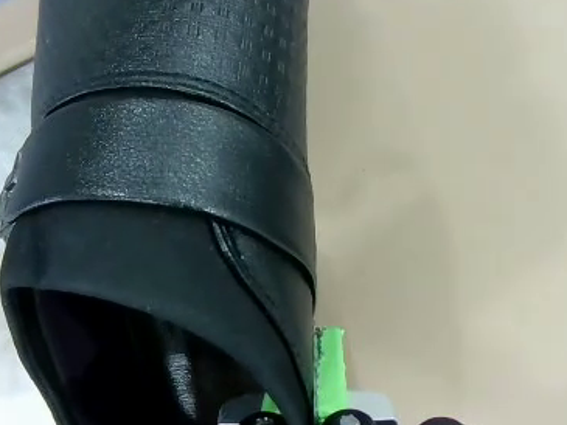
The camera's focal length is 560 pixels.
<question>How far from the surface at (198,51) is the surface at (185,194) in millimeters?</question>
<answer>29mm</answer>
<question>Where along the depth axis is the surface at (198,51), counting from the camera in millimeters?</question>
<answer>102mm</answer>
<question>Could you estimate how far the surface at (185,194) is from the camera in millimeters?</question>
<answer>93mm</answer>
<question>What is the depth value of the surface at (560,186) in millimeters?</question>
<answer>425mm</answer>
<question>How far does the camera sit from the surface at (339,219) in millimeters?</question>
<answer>434mm</answer>
